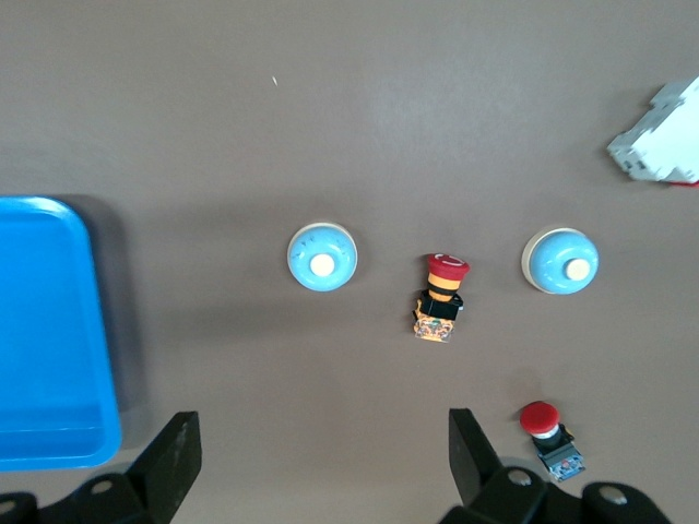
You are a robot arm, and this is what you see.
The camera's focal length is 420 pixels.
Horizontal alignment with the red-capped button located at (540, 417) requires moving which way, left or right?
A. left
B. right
B. right
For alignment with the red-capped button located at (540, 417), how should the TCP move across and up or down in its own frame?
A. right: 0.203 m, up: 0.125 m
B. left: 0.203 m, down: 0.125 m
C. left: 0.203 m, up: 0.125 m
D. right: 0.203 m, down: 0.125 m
D. right: 0.203 m, down: 0.125 m
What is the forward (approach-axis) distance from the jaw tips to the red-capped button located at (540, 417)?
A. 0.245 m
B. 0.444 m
A. 0.245 m
